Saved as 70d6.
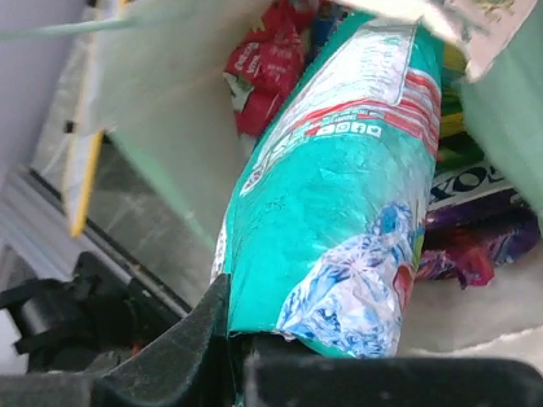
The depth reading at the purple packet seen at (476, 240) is 0.272 metres.
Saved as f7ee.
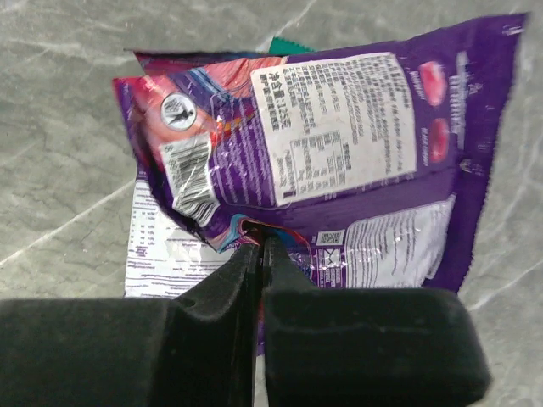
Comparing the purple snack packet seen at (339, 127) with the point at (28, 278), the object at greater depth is the point at (28, 278).
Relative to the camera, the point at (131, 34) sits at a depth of 0.186 metres.
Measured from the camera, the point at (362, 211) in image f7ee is 0.136 metres away.
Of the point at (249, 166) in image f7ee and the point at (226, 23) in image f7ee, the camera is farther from the point at (226, 23) in image f7ee.
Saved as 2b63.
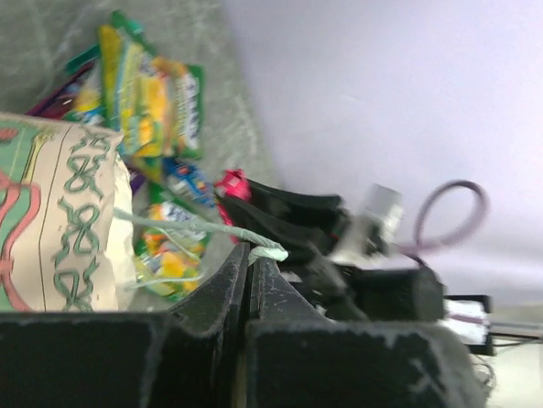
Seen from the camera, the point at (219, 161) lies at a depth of 0.676 metres.
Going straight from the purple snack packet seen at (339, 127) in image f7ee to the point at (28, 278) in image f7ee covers 0.166 metres.
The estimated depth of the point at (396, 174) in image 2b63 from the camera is 0.754 metres.
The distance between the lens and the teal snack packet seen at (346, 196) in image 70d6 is 0.118 metres.
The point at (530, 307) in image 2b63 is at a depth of 0.759 metres.
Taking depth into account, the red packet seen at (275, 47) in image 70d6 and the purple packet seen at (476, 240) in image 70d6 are 0.146 metres apart.
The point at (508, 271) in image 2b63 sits 0.737 metres from the camera.
